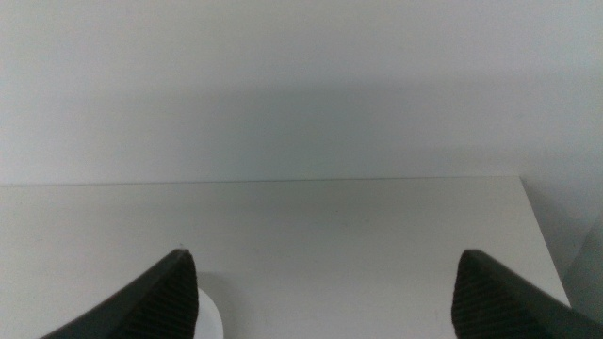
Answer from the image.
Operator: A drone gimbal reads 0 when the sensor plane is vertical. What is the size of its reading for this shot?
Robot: 41°
